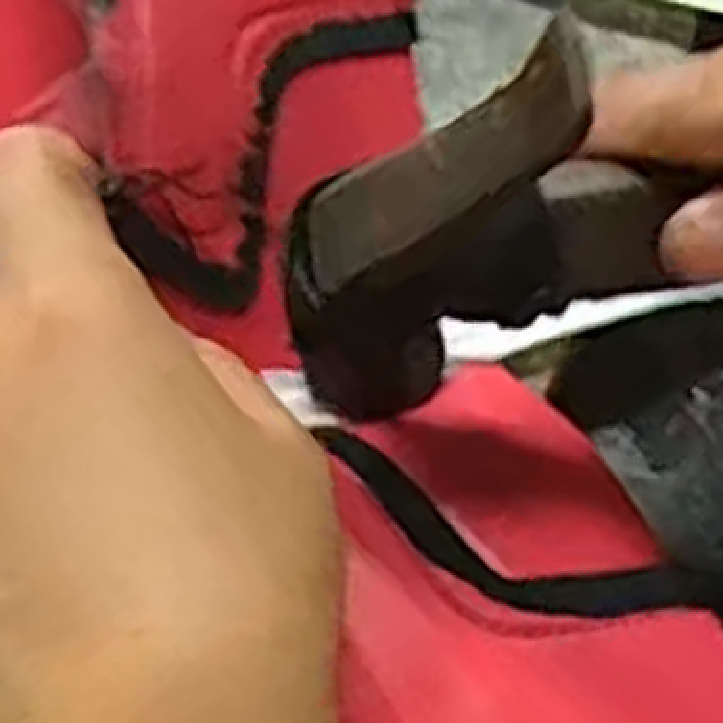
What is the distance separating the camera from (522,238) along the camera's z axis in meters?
0.260

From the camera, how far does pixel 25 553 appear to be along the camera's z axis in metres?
0.220

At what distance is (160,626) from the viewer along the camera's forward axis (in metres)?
0.213

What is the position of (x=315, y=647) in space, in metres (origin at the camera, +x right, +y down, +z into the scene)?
(-0.007, 0.042, 0.220)

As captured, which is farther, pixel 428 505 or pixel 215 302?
pixel 215 302

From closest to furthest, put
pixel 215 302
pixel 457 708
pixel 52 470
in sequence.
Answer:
1. pixel 52 470
2. pixel 457 708
3. pixel 215 302

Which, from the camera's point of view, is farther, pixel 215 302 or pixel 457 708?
pixel 215 302

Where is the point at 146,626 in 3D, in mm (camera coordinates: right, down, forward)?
(-31, 38, 213)

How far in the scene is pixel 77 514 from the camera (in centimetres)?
22.0

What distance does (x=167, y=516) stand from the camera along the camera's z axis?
0.722 ft

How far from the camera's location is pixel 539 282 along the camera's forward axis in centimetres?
26.5

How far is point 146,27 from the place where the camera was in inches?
12.00

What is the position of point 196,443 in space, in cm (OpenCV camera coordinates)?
(-2.5, 1.3, 22.7)

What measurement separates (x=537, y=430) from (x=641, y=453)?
4.3 cm

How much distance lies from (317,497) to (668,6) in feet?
0.590

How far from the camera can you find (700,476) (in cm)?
33.0

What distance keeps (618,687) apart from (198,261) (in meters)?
0.121

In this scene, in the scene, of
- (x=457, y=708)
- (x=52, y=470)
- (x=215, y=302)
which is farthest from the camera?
(x=215, y=302)

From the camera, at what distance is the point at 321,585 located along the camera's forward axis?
0.228 m

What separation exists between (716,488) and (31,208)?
0.531 ft

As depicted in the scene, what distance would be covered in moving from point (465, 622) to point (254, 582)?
0.191 ft
